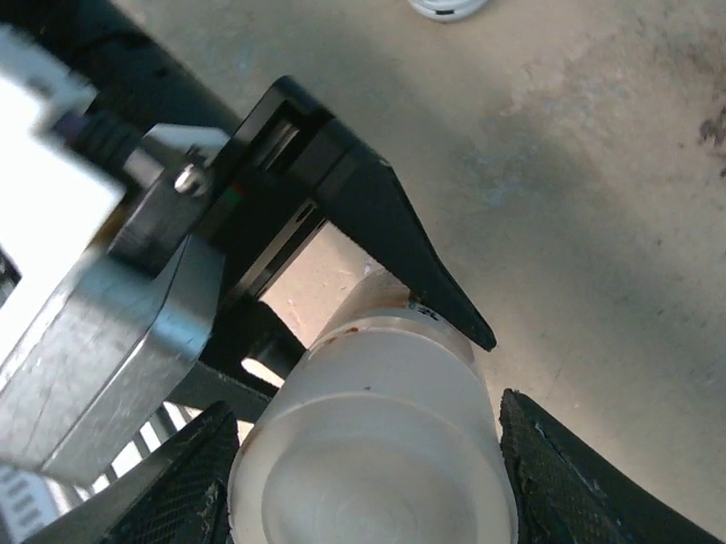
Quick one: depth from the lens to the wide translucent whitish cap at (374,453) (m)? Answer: 0.07 metres
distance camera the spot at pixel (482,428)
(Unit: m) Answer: 0.08 metres
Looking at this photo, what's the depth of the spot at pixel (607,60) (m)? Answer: 0.30 metres
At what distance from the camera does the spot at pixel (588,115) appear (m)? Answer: 0.29 metres
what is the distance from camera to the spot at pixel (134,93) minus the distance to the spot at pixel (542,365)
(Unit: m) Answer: -0.14 metres
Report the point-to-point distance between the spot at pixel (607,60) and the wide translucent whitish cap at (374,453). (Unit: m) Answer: 0.32 metres
